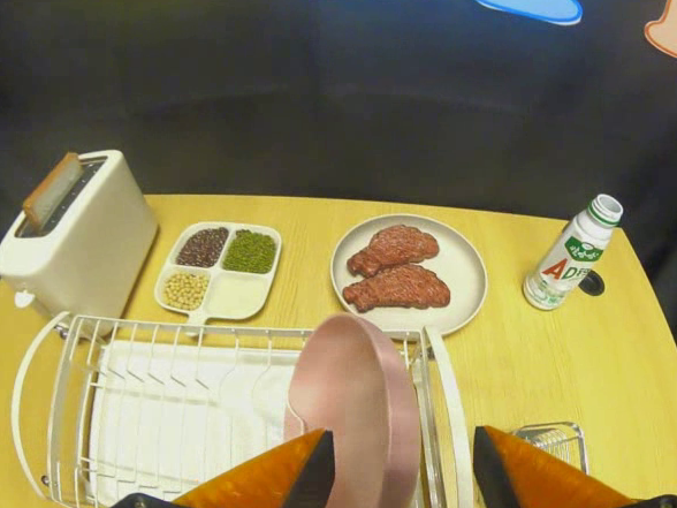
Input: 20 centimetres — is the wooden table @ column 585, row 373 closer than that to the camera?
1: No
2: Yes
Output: 1
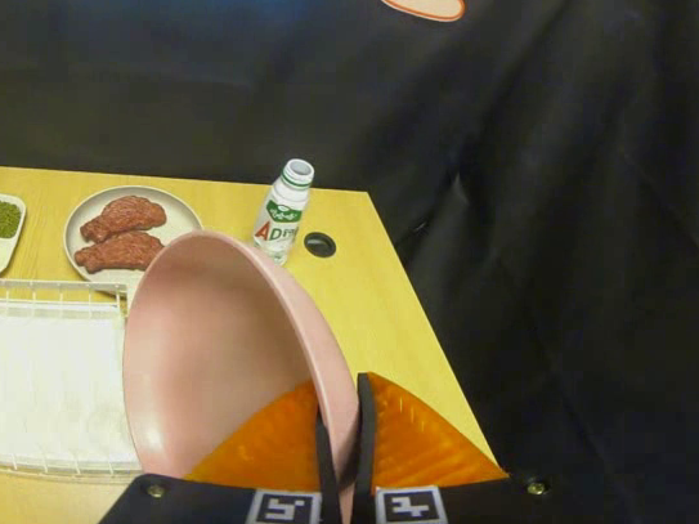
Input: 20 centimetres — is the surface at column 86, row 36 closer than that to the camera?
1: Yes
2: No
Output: 2
